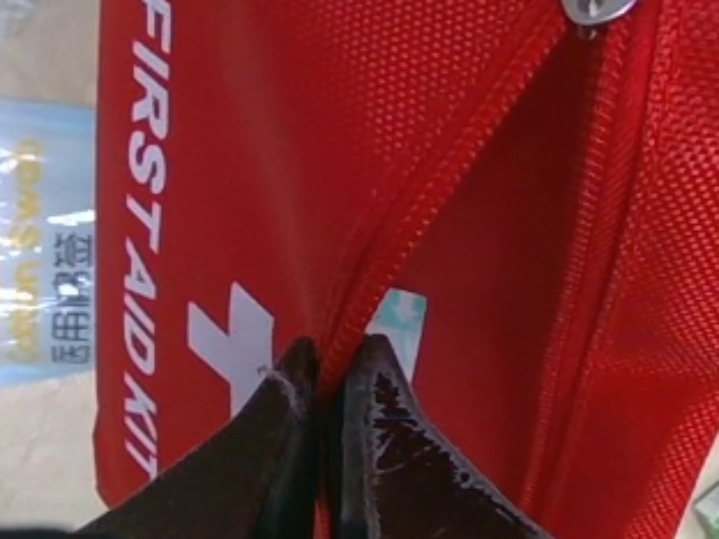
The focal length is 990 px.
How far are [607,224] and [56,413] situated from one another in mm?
234

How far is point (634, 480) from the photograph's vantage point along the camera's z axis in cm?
14.4

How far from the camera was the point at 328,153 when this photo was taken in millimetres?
125

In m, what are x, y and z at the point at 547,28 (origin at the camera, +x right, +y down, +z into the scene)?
(0.021, -0.027, 0.109)

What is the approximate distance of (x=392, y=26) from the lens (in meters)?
0.12

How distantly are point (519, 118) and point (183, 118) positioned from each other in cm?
6.0

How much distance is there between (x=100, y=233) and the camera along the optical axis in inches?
7.51

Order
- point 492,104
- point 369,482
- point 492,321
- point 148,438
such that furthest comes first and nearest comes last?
1. point 148,438
2. point 492,321
3. point 492,104
4. point 369,482

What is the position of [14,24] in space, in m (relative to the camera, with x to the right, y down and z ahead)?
(-0.096, -0.069, 0.275)

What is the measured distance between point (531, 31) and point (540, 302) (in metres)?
0.04

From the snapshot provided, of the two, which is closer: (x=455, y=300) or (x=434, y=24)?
(x=434, y=24)

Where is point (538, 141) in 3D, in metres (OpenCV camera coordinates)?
(0.022, -0.016, 0.120)

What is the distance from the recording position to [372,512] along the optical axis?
8.4cm

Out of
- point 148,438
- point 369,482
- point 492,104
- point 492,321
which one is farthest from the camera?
point 148,438

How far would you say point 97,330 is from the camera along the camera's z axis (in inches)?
7.93

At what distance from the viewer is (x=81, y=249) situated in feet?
0.93

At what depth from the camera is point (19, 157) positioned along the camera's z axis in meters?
0.28

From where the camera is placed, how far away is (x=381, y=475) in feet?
0.31

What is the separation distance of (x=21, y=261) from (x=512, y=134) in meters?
0.19

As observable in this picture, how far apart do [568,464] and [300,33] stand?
0.07m

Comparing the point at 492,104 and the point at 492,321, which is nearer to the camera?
the point at 492,104

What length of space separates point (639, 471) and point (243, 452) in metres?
0.07

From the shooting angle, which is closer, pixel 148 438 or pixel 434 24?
pixel 434 24
